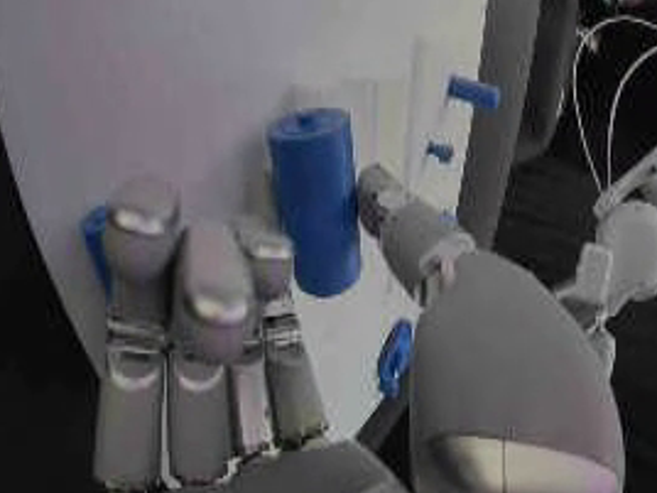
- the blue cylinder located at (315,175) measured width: 3.2 centimetres.
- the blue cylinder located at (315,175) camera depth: 12.5 centimetres.
